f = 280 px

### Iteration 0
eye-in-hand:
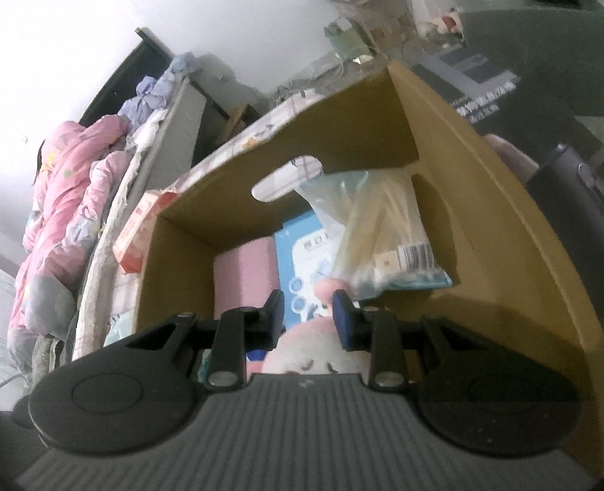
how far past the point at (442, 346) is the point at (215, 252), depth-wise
239 mm

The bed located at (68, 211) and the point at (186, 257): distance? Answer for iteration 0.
1309 mm


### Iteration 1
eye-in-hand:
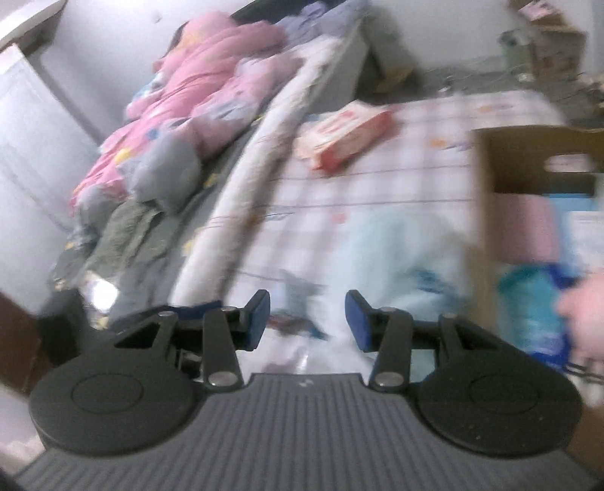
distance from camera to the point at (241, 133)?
778 mm

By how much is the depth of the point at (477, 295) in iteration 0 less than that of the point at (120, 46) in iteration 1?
1881 mm

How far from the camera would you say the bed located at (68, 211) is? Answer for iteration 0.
1034 mm


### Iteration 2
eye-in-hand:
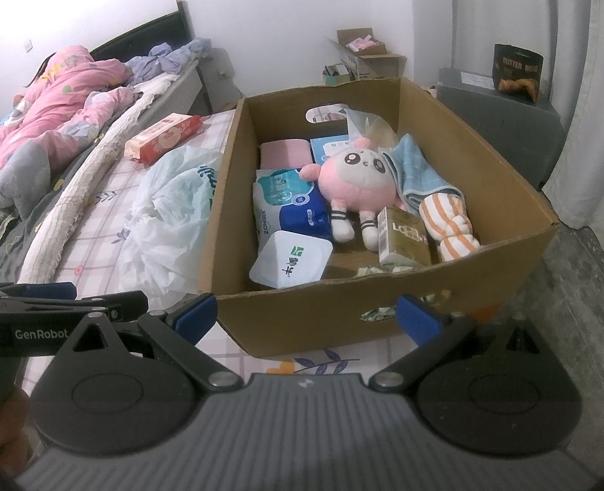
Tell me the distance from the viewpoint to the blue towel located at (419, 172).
346 mm

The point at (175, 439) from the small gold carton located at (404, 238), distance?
269 mm

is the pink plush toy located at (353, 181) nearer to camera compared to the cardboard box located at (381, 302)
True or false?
false

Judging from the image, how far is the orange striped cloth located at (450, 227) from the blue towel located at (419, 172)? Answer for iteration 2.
107 mm

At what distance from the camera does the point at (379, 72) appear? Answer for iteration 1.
1709 mm

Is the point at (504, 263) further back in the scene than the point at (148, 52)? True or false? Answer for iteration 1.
false

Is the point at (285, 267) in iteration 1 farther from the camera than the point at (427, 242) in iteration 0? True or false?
true

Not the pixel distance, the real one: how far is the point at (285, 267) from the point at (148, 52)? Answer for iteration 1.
2986 mm

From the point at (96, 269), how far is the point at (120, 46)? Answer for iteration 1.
2958 mm

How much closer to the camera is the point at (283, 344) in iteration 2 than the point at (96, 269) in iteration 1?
421 mm

